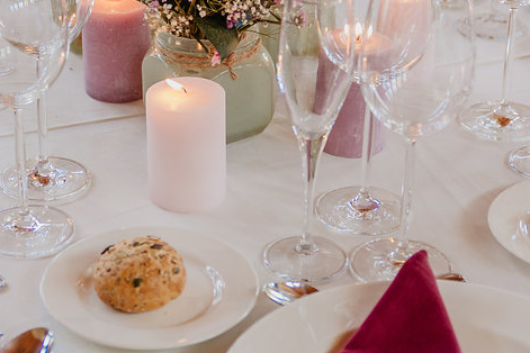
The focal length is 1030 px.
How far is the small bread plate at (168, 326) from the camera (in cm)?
96.3
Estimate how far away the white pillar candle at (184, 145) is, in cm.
114.2
